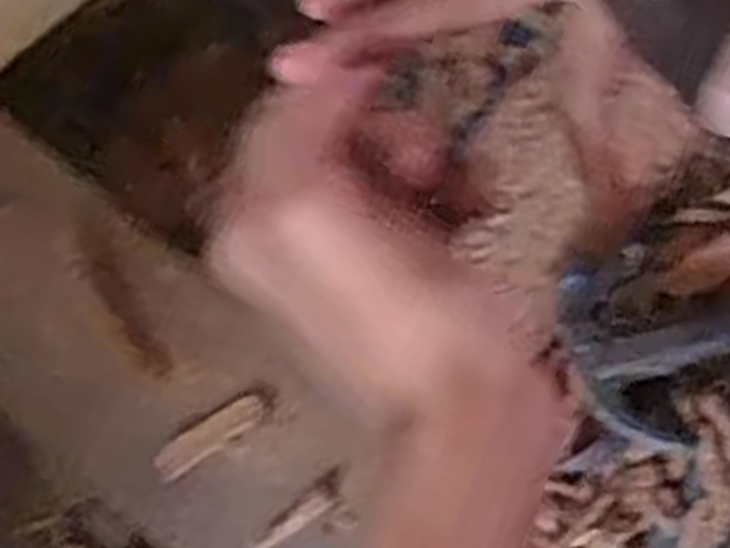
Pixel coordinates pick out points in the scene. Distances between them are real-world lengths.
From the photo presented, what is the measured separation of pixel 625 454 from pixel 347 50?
0.35m

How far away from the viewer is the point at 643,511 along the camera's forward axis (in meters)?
0.61

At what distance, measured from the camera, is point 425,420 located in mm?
278

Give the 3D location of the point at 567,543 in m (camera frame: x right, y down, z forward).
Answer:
(0.105, 0.140, 0.612)

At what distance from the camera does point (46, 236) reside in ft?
2.29

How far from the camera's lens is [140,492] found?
25.31 inches

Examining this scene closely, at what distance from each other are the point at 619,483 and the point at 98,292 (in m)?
0.30

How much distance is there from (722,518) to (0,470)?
16.37 inches

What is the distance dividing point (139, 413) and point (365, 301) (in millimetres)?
403

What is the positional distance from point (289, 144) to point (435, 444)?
0.09 metres

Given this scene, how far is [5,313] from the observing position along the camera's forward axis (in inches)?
27.09

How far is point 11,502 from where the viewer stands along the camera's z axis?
73.8 cm

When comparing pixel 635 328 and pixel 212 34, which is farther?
pixel 212 34

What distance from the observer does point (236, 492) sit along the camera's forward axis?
0.62m

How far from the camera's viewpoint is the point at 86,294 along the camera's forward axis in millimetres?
688

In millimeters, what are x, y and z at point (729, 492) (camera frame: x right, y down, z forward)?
(191, 116, 604)

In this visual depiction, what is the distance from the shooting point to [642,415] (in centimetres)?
61.6

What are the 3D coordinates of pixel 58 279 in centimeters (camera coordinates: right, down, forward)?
(-16.3, 0.1, 69.1)

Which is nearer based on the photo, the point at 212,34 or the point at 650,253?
the point at 650,253
